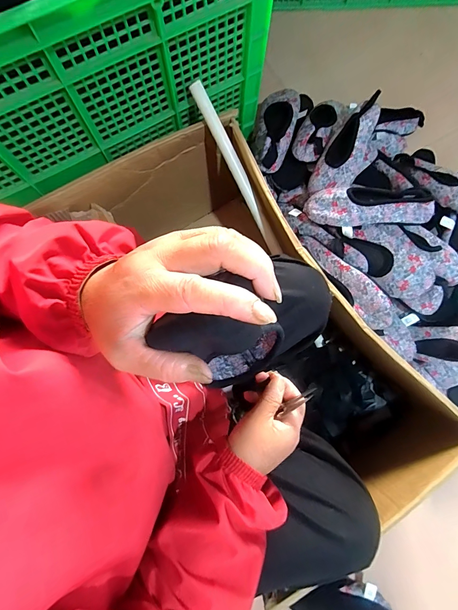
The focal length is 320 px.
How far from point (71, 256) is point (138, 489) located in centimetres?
19.1

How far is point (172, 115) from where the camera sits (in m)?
0.617

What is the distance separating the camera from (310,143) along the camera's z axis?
0.731 m

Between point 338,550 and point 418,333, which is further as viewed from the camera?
point 418,333

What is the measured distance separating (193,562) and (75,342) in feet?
0.778

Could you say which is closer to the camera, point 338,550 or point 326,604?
point 338,550

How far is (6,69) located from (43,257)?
357mm

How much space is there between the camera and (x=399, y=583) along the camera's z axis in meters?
0.809

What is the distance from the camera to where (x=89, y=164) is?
0.611 m

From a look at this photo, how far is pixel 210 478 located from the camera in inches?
12.60

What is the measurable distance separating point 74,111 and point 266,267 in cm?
50.6

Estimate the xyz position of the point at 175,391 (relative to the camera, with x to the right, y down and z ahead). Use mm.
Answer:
(-67, 109, 406)

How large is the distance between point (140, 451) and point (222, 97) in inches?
25.95

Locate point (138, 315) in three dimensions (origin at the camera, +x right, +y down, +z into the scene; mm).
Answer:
(-53, 6, 189)

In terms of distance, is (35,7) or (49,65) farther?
(49,65)

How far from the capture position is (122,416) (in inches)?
10.44

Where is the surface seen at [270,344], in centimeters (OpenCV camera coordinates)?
(4.9, 4.6, 37.8)

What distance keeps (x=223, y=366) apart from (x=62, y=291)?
0.201 m

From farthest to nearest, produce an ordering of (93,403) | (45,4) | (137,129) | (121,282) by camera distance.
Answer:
(137,129)
(45,4)
(93,403)
(121,282)

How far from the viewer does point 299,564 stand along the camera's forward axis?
0.430m

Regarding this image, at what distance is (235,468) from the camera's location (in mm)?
320

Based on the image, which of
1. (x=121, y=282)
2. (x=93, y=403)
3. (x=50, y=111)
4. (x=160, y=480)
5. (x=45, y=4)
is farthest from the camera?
(x=50, y=111)

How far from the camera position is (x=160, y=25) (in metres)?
0.447
